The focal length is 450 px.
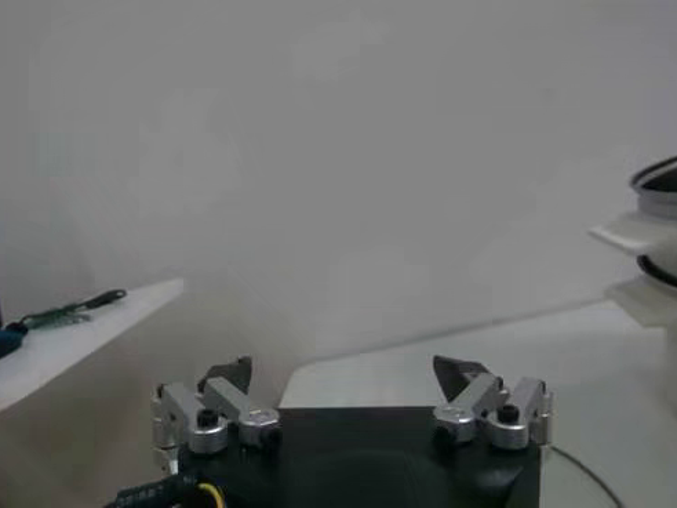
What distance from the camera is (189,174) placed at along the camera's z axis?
0.718m

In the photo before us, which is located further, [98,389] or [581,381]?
[98,389]

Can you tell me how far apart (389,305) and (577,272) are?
28.5 centimetres

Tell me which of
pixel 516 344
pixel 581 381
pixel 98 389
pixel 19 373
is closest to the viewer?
pixel 19 373

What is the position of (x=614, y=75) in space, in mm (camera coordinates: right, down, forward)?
(377, -244, 633)

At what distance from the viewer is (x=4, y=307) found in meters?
0.807

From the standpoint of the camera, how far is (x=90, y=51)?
695mm

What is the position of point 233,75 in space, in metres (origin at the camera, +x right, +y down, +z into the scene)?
(-0.160, -0.270, 0.681)

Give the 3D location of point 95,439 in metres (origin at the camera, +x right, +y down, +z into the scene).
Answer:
(-0.471, 0.359, 0.848)

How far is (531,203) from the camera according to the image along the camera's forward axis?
678mm

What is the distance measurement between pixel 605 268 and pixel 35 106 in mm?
937

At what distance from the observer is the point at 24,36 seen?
0.700 metres

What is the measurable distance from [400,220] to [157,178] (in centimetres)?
39.6

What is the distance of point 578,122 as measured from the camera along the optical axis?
65.0 centimetres

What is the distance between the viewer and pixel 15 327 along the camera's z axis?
1.734 feet

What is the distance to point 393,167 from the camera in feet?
2.250

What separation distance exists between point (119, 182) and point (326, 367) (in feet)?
1.488

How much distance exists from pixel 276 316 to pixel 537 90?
519mm

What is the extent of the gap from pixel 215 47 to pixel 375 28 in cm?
24.0

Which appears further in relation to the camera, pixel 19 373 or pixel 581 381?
pixel 581 381

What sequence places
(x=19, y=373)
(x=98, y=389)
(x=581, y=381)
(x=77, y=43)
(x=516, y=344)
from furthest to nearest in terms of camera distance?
(x=98, y=389) → (x=77, y=43) → (x=516, y=344) → (x=581, y=381) → (x=19, y=373)

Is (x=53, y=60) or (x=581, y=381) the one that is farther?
(x=53, y=60)

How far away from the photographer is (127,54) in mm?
691
